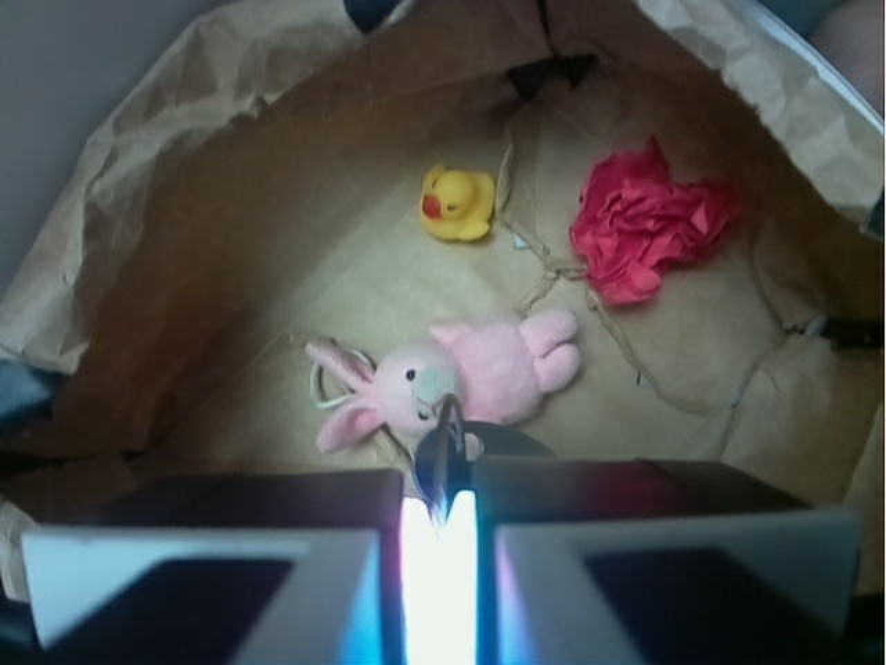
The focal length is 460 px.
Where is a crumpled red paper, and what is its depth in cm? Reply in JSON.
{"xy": [647, 230], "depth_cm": 16.4}
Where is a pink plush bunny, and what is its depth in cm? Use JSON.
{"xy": [471, 378], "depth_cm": 16.8}
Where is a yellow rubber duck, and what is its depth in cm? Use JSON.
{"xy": [457, 204], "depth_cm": 18.0}
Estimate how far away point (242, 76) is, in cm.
12.4
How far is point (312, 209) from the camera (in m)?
0.199
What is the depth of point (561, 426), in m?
0.190
